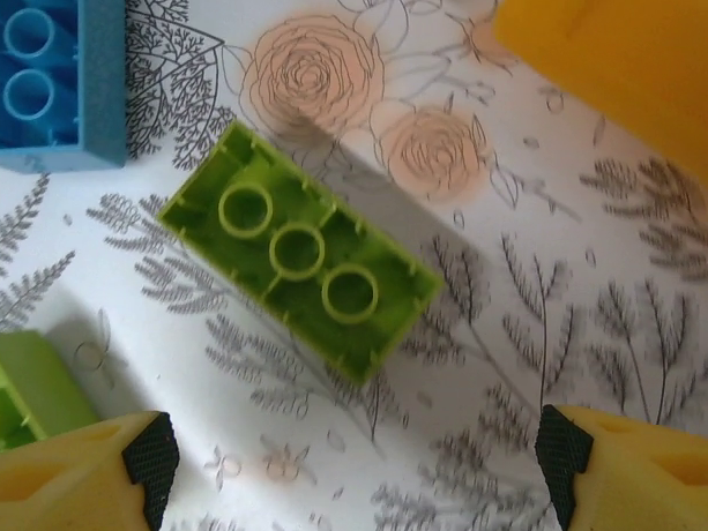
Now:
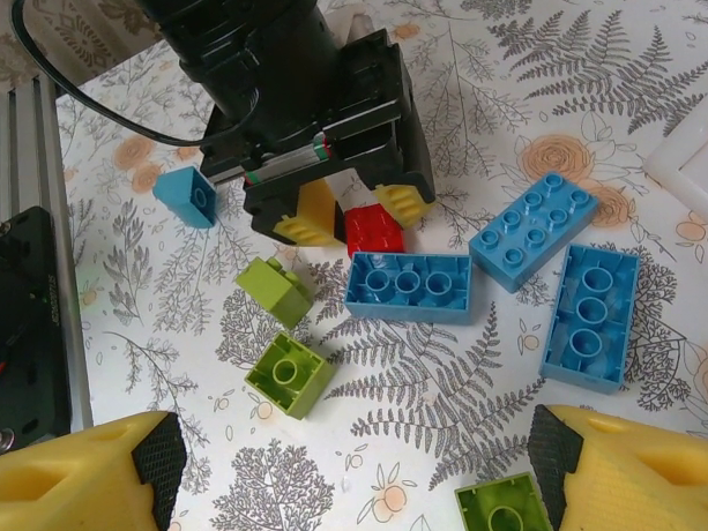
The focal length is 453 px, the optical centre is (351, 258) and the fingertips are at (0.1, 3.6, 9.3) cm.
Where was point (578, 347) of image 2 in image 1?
[21, 107]
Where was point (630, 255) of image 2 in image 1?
out of view
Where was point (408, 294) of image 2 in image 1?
out of view
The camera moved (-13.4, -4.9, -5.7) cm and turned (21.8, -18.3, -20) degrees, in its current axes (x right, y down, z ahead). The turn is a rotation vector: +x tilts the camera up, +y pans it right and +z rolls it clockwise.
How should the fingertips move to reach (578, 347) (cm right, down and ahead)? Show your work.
In image 1: (21, 107)
Lens distortion: small
Corrected for the turn = (21, 107) rotated by (-21.8, 18.3, 20) degrees = (248, 231)
Parallax in x = 248 − 578 = -330 px
Pixels from centre = 248 − 351 = -103 px
Depth = (focal length × move right − pixels from centre × move ahead) / parallax = (453 × (-13.4) − (-103) × (-5.7)) / (-330) = (-6070.2 − 587.1) / (-330) = -6657.3 / (-330) = 20.2 cm
Right of the camera ≈ 10.3 cm
Down from the camera ≈ 4.0 cm
From the fingertips = (right, down, depth) − fingertips = (10.3, 4.0, 20.2) − (0.1, 3.6, 9.3) = (10.2, 0.4, 10.9) cm
Is that point where the fingertips would close? no
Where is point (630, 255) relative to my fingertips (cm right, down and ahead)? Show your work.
In image 1: out of view, so can't triangulate
Depth ≈ 20.9 cm
Right of the camera = (x − centre x) × depth / focal length = (630 − 351) × 20.9 / 453 = 12.9 cm
Down from the camera = (y − centre y) × depth / focal length = (255 − 258) × 20.9 / 453 = -0.1 cm
From the fingertips = (right, down, depth) − fingertips = (12.9, -0.1, 20.9) − (0.1, 3.6, 9.3) = (12.8, -3.7, 11.6) cm
Is that point where the fingertips would close? no
